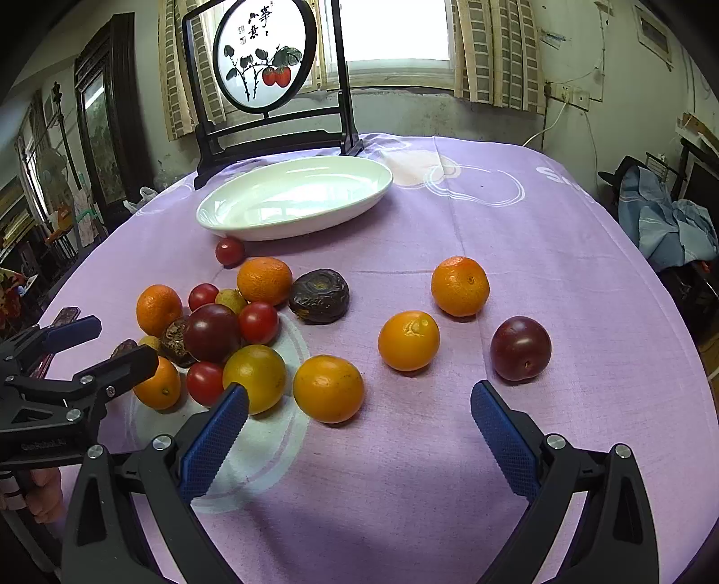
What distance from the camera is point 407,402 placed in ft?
0.496

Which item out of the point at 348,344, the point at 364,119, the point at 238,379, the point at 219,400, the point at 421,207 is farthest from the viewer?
the point at 364,119

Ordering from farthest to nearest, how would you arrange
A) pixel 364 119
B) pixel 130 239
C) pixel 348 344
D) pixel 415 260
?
pixel 364 119, pixel 130 239, pixel 415 260, pixel 348 344

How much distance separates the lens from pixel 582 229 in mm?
255

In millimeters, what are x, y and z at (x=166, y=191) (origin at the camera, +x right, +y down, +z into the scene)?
(-460, -273, 495)

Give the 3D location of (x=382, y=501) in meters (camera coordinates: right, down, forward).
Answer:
(0.010, 0.096, 0.112)

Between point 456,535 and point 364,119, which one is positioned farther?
point 364,119

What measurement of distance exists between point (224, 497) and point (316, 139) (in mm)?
568

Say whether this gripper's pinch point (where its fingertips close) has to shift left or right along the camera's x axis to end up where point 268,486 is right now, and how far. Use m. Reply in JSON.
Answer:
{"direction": "left", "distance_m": 0.051}

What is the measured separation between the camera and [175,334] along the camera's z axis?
0.173m

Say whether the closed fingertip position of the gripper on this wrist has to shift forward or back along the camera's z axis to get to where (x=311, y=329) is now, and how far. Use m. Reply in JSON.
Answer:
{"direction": "forward", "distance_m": 0.066}

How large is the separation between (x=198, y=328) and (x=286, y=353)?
62 millimetres

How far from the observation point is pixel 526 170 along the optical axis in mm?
378

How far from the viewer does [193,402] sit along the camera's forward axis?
0.156m

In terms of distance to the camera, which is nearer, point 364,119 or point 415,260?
point 415,260

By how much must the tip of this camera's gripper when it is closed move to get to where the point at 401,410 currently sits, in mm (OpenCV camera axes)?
(22, 23, 19)

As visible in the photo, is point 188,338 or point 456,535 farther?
point 188,338

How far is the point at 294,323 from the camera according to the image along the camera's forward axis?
20.1 centimetres

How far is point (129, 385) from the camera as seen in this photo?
9.4 centimetres

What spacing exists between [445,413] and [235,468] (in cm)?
12.4

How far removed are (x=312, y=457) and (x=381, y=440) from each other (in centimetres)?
3.9

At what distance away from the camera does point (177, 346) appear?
0.170 meters

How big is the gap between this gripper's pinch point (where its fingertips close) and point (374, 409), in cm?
3.1

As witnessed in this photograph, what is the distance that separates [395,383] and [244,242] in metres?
0.232

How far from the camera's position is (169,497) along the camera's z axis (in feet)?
0.138

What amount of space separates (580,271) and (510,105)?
82.7 centimetres

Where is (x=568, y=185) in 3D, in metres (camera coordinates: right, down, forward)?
(0.355, -0.207, 0.342)
